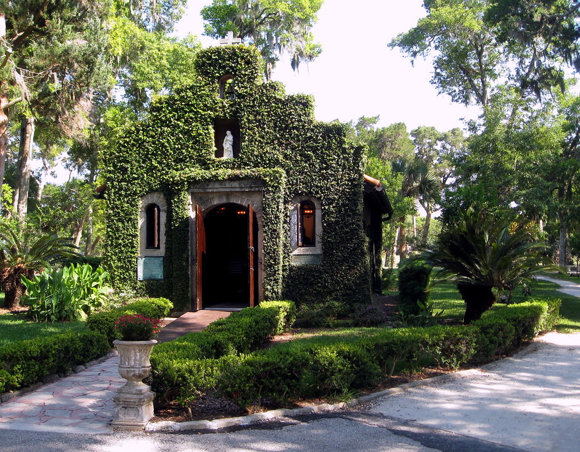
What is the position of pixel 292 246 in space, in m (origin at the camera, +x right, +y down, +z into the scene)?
(0.08, 0.62, 14.59)

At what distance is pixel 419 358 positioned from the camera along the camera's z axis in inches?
323

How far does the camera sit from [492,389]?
7.43 meters

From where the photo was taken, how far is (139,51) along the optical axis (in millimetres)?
29766

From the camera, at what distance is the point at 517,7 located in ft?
57.6

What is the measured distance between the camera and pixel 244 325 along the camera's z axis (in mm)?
9547

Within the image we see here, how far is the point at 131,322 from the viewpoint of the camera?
6387mm

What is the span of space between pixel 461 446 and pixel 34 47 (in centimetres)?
2310

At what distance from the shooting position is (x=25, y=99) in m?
21.4

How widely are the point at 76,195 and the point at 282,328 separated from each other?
36591mm

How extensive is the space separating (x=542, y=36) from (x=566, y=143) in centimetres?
1783

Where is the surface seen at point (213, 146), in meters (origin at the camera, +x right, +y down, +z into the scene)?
(-2.35, -2.45, 15.09)

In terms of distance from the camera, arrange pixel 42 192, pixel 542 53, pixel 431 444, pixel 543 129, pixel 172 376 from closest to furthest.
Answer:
pixel 431 444 < pixel 172 376 < pixel 542 53 < pixel 543 129 < pixel 42 192

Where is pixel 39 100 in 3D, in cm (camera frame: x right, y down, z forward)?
(-1182, -595, 2323)

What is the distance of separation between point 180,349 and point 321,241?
25.2ft

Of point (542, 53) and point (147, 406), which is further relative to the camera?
point (542, 53)

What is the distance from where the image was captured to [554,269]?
1144cm

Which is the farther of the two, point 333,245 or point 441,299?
point 441,299

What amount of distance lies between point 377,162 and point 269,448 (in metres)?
29.8

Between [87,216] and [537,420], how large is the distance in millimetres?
39787

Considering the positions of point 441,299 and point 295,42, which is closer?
point 441,299

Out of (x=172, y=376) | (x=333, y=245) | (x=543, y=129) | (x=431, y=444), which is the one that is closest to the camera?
(x=431, y=444)

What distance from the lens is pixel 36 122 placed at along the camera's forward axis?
86.1ft
